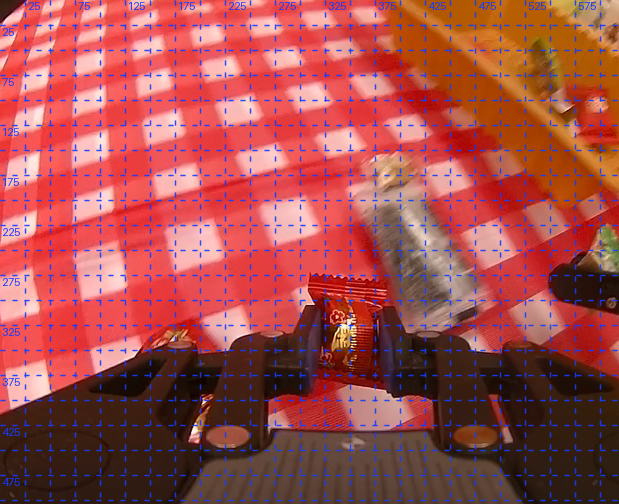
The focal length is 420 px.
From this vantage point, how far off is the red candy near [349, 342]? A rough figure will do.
approx. 14 centimetres

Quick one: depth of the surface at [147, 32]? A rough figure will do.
approx. 34 centimetres

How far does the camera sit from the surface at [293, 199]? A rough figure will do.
approx. 25 centimetres

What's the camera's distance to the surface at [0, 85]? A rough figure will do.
approx. 29 centimetres

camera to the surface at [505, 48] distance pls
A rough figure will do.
approx. 38 centimetres

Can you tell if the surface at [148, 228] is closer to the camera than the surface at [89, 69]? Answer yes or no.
yes

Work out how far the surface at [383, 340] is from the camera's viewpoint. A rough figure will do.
approx. 12 centimetres

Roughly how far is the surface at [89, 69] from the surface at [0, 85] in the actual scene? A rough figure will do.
approx. 10 centimetres

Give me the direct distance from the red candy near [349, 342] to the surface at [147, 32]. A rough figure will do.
approx. 35 centimetres

